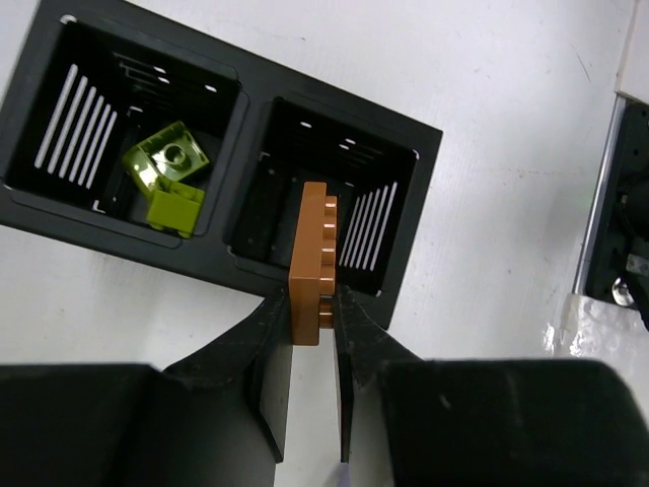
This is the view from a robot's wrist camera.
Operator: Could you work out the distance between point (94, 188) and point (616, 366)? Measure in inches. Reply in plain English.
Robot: I'd say 19 inches.
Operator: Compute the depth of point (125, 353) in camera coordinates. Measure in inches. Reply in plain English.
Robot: 11 inches from the camera.
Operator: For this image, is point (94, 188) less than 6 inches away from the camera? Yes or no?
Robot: No
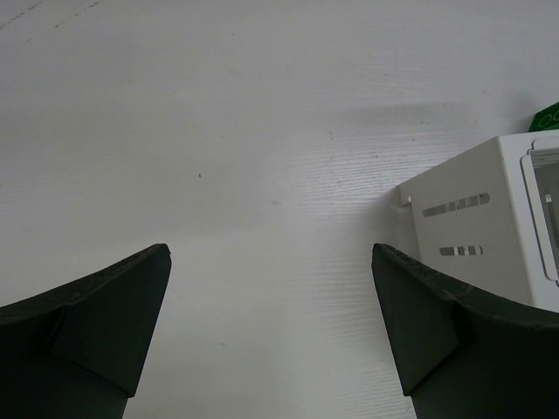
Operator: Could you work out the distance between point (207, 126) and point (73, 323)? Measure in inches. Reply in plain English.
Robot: I'd say 10 inches.
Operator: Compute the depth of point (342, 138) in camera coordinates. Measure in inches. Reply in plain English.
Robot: 12 inches from the camera.
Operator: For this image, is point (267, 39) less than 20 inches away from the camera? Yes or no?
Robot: Yes
